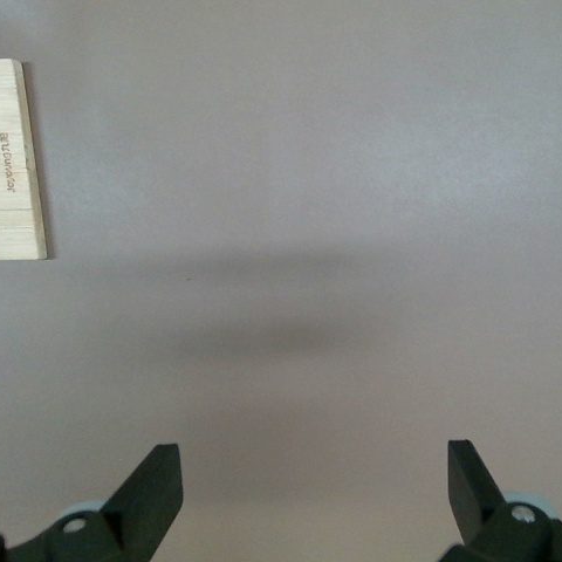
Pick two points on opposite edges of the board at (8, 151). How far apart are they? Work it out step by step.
Actual size: about 24.0 cm
Endpoints: (8, 60), (8, 259)
Size in the image = 259 - 60 = 199 px
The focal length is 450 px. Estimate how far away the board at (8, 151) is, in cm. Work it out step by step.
Depth = focal length * actual size / size in the image = 450 * 24.0 / 199 = 54.3 cm
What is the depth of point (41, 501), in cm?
64.6
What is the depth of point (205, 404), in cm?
60.4
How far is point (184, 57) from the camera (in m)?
0.533
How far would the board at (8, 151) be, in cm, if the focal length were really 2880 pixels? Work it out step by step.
Depth = focal length * actual size / size in the image = 2880 * 24.0 / 199 = 347.3 cm
